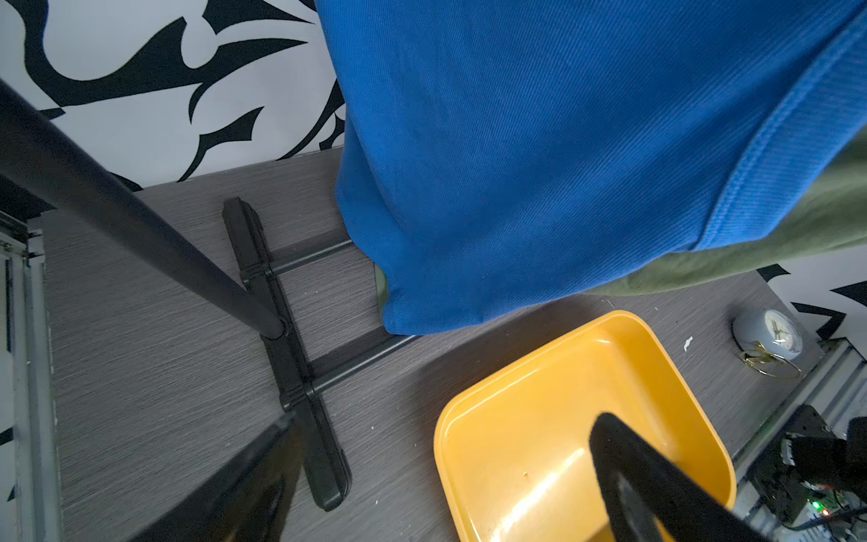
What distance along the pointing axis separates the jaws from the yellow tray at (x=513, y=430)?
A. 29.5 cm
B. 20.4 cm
B
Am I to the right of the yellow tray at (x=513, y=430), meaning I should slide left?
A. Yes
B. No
B
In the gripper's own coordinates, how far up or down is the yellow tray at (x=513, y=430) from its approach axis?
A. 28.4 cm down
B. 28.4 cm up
A
